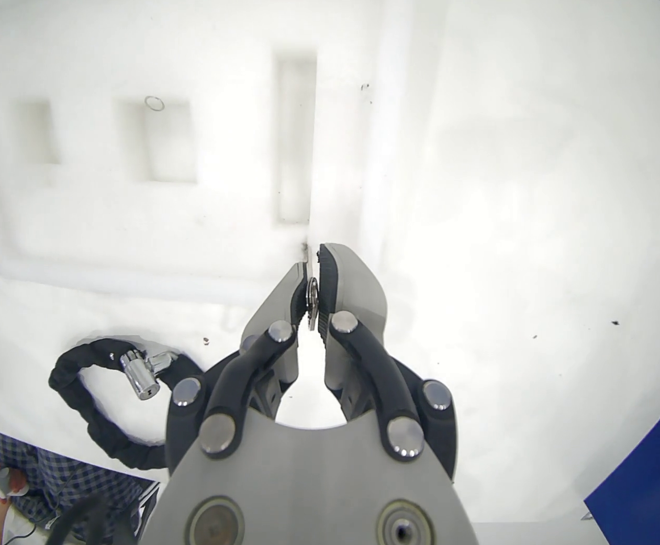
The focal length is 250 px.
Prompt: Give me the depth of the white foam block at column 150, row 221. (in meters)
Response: From the lens, the white foam block at column 150, row 221 is about 0.160 m away.

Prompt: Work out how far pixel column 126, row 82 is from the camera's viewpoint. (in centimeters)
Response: The z-distance from the camera to pixel column 126, row 82 is 12.6 cm.

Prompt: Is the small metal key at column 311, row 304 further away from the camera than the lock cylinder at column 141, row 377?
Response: no

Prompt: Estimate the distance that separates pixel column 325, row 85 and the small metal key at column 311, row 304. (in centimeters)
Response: From pixel column 325, row 85 to the small metal key at column 311, row 304 it is 11.6 cm.

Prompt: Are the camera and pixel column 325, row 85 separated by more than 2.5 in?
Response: yes

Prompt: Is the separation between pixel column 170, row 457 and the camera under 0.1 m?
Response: yes

